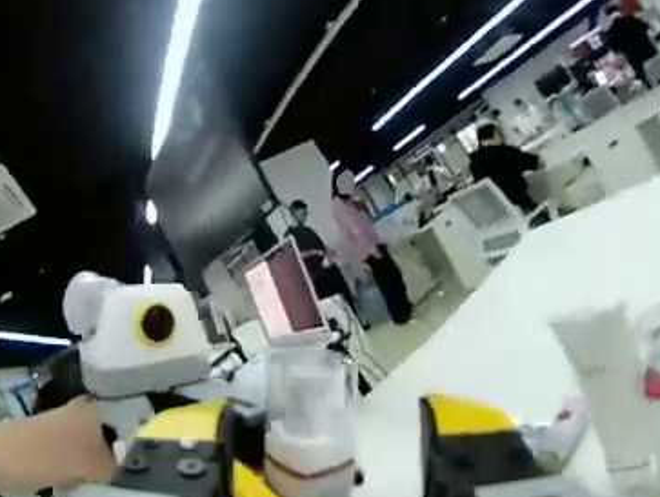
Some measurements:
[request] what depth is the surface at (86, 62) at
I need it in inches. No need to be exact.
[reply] 73 in.
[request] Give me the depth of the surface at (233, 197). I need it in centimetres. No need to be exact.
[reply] 76 cm.
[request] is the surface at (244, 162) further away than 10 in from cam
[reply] Yep.
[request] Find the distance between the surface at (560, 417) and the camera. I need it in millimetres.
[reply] 321 mm.
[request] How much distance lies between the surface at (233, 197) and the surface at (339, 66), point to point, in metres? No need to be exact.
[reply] 3.68 m.
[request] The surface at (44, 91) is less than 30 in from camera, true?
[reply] Nope.
